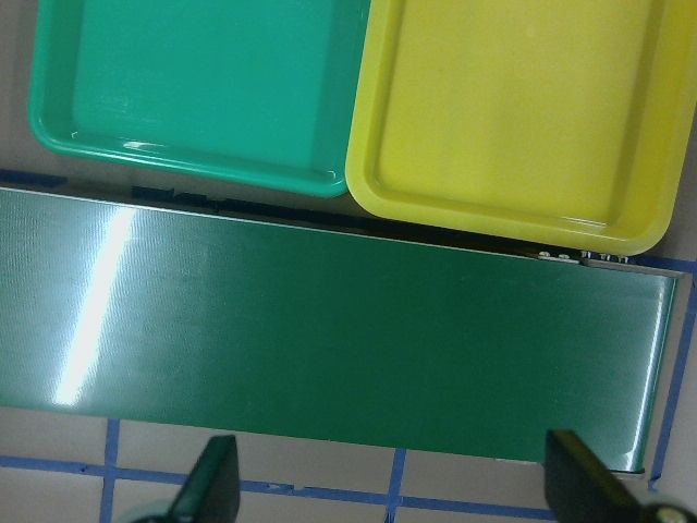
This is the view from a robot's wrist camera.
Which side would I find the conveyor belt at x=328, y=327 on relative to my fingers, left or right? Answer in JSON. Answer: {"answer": "left"}
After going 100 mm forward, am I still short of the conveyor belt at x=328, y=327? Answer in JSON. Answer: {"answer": true}
